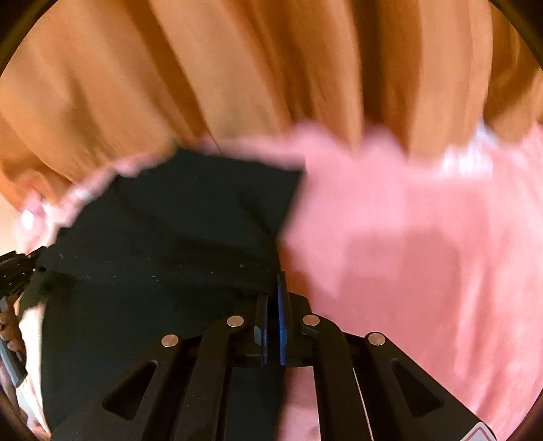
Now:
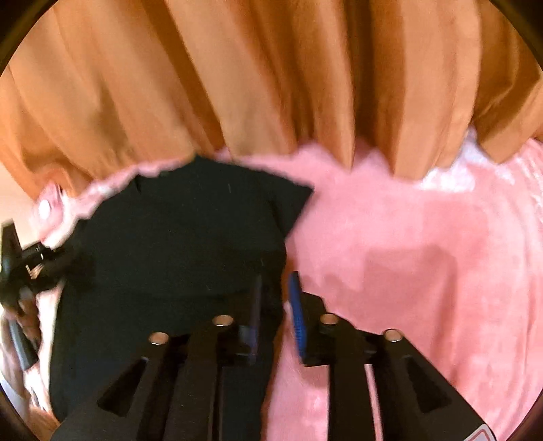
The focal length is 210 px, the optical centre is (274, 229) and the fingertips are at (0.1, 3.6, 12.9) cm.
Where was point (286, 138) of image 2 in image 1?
[279, 118]
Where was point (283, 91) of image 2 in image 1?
[276, 69]
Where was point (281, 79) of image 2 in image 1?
[273, 57]
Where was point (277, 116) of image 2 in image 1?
[269, 95]
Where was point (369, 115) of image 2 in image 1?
[375, 86]
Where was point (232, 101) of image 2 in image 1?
[217, 85]
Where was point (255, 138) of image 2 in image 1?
[243, 120]
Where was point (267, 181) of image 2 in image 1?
[257, 171]
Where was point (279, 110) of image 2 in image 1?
[271, 89]
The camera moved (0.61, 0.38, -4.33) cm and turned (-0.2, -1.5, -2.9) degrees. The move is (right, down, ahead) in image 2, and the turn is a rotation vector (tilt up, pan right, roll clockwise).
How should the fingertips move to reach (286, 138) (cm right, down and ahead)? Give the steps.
Match in image 1: (279, 118)
Lens distortion: too large to triangulate
Depth by eye ≈ 26.0 cm
Right of the camera ≈ 1.6 cm
Down from the camera ≈ -12.1 cm
From the fingertips = (right, down, depth) - fingertips = (1.6, -12.1, 26.0) - (0.1, 3.6, 12.9) = (1.5, -15.7, 13.1) cm
Is that point where the fingertips would close? no
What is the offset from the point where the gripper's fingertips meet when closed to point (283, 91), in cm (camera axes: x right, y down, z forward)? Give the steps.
Match in image 1: (276, 69)
Lens distortion: too large to triangulate
Depth by eye ≈ 22.5 cm
Right of the camera ≈ 1.3 cm
Down from the camera ≈ -17.7 cm
From the fingertips = (right, down, depth) - fingertips = (1.3, -17.7, 22.5) - (0.1, 3.6, 12.9) = (1.2, -21.3, 9.6) cm
Is that point where the fingertips would close? no
